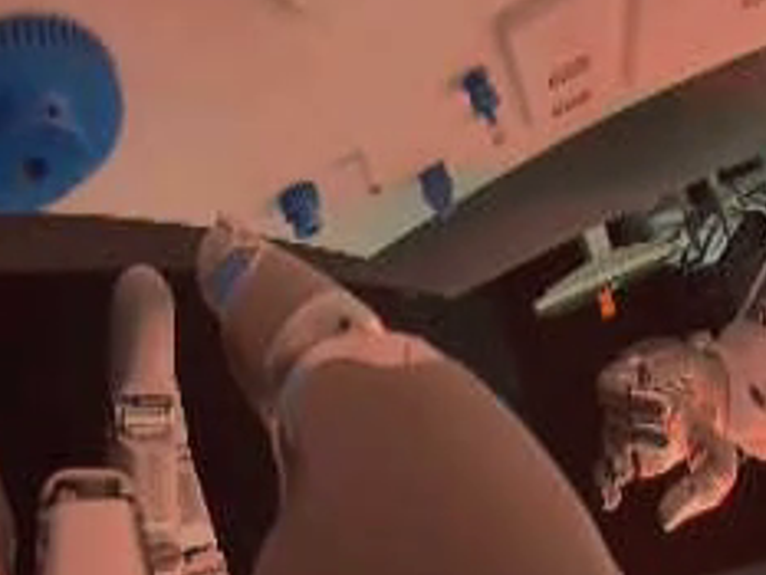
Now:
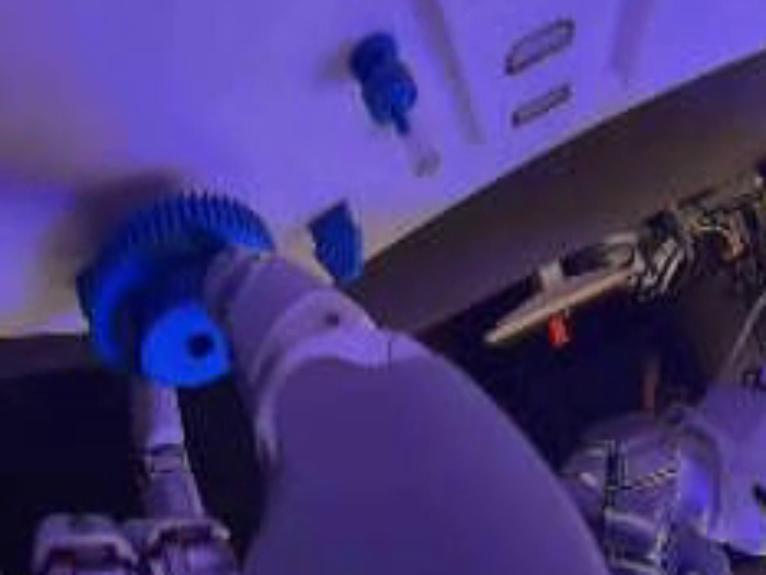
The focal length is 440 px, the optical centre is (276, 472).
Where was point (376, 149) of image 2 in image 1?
[470, 130]
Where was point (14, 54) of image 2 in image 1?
[323, 61]
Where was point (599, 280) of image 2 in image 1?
[646, 253]
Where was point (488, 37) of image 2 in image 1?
[539, 70]
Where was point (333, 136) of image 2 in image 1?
[446, 120]
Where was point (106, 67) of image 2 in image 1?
[356, 75]
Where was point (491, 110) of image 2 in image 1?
[540, 107]
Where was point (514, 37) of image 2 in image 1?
[554, 68]
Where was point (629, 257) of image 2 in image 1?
[675, 233]
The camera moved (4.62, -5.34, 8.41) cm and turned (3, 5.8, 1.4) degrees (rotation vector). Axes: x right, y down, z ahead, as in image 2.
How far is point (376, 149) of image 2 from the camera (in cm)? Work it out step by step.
Match in image 1: (470, 130)
Lens distortion: too large to triangulate
Depth by eye ≈ 13.8 cm
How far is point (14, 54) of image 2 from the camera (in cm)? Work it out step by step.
Match in image 1: (323, 61)
Lens distortion: too large to triangulate
Depth by eye ≈ 5.6 cm
